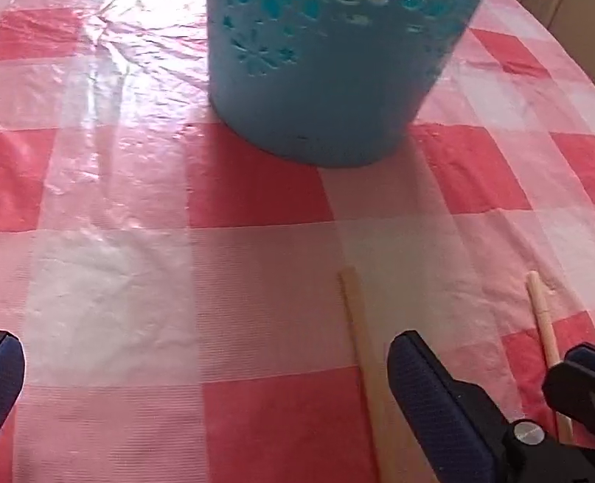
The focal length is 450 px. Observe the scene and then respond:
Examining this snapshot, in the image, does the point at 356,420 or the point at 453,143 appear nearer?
the point at 356,420

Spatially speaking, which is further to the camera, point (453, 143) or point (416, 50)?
point (453, 143)

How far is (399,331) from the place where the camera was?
0.15 metres

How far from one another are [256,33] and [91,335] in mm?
116

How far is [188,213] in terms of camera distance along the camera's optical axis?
163mm

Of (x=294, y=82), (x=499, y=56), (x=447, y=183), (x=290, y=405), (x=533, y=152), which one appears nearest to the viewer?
(x=290, y=405)

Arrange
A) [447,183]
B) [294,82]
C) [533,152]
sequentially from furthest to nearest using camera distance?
[533,152], [447,183], [294,82]

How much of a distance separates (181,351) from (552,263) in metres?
0.17

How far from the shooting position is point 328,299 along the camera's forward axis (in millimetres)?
155

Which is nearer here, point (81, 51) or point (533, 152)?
point (81, 51)

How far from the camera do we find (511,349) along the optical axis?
0.16 m

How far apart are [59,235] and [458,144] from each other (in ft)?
0.62

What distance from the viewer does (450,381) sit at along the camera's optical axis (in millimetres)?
95

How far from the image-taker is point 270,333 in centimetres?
14.3

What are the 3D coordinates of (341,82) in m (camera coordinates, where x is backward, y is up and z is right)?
(-0.151, 0.055, 0.017)

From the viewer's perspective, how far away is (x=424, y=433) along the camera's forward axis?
0.324ft

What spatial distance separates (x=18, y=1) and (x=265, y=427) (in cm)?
28.4

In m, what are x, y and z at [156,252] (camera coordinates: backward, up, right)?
(-0.150, -0.004, -0.048)

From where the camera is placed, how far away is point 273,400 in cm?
13.1

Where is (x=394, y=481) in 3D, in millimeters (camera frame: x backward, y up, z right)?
(-122, -72, 33)

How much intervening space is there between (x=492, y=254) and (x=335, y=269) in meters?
0.07

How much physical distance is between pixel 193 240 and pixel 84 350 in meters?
0.06

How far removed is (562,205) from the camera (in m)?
0.21
